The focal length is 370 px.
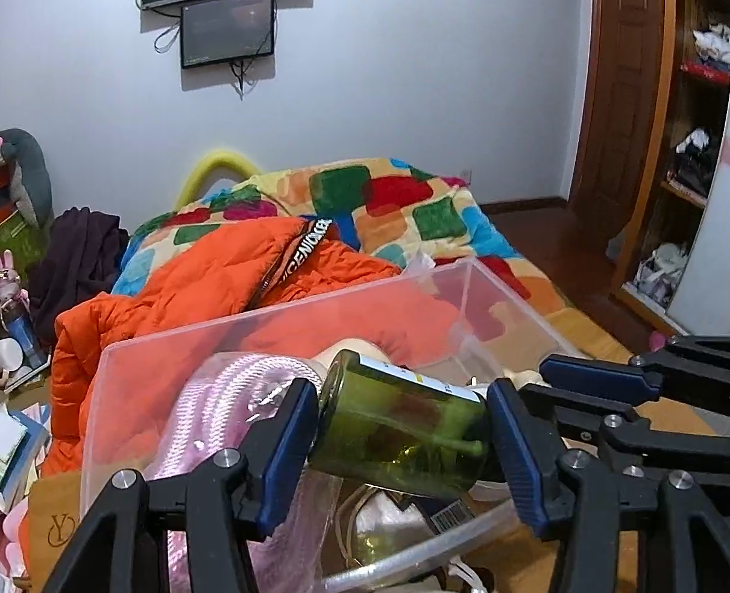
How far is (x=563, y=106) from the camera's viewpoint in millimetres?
1932

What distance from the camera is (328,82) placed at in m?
1.49

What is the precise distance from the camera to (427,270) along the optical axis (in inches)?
9.63

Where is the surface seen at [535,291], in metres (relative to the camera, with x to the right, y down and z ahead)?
(0.296, -0.009, 0.598)

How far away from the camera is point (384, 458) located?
4.24 inches

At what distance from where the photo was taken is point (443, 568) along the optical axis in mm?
151

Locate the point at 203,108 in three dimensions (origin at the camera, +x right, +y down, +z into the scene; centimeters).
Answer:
(-73.2, -81.6, 136.9)

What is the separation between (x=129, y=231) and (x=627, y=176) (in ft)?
8.89

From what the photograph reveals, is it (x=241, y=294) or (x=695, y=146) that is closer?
(x=241, y=294)

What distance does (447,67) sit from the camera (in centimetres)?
160.0

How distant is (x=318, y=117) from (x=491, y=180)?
3.733 feet

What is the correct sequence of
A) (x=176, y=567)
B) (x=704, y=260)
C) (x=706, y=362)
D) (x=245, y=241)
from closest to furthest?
1. (x=176, y=567)
2. (x=706, y=362)
3. (x=245, y=241)
4. (x=704, y=260)

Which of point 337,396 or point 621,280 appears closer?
point 337,396

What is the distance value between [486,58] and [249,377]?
82.39 inches

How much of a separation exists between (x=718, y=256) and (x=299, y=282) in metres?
1.38

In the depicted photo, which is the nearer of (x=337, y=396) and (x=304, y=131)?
(x=337, y=396)

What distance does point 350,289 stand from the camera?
230 millimetres

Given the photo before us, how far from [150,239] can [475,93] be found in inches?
69.03

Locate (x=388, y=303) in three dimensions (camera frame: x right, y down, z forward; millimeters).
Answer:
(15, 4, 242)

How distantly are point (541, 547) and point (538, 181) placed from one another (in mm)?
2502

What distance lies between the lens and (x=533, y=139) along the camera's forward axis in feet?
6.61

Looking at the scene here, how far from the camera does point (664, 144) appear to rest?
973 millimetres

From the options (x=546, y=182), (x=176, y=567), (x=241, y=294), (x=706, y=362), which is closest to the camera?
(x=176, y=567)
